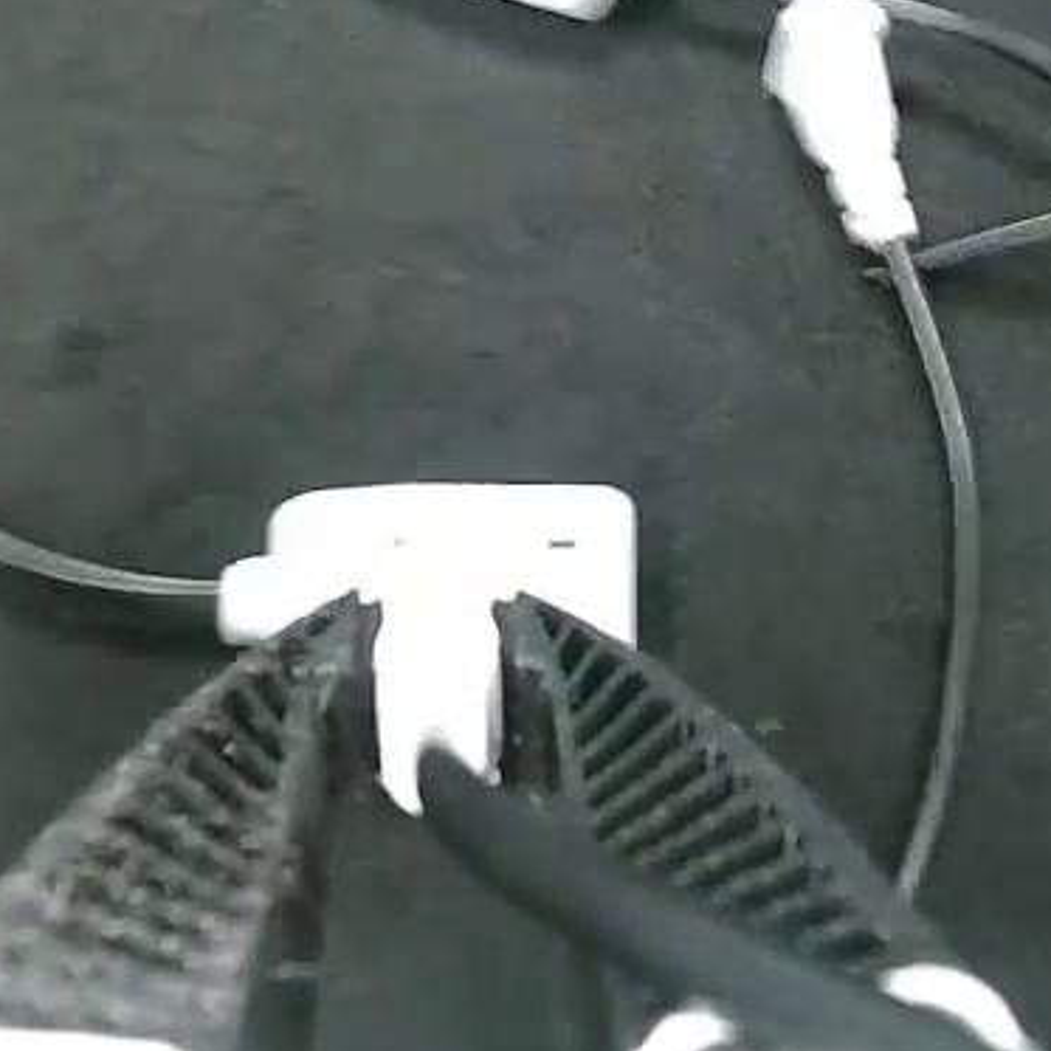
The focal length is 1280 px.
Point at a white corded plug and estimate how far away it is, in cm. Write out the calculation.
Pixel: (824, 57)
Endpoints: (779, 101), (887, 84)
Size in pixels = √((887 − 779)² + (101 − 84)²) = 109 px
Real size ≈ 1.8 cm
Depth = focal length × real size / size in pixels = 1280 × 1.8 / 109 = 21.1 cm
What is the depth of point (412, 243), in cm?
21.6
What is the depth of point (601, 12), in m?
0.229
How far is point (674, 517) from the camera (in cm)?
20.0
